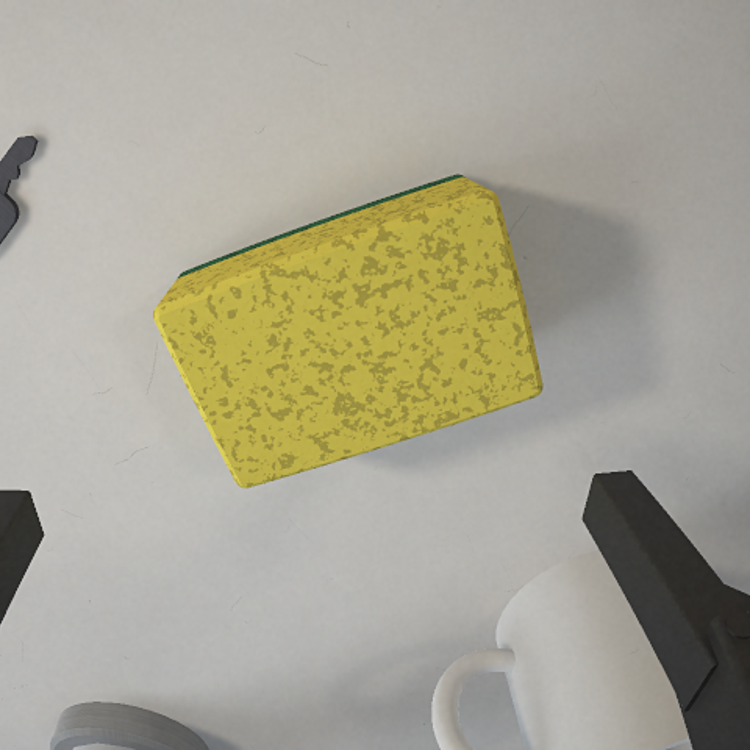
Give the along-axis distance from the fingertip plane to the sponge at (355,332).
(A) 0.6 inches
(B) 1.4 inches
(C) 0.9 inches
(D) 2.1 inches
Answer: D
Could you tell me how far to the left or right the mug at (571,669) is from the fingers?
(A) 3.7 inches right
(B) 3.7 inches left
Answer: A
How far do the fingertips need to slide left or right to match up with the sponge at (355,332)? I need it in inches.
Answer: 0.4 inches right
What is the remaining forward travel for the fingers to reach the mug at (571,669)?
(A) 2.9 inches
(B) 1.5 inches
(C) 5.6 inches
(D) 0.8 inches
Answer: B
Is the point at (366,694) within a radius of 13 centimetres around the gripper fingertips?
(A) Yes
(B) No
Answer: B
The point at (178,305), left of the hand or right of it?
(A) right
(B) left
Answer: B
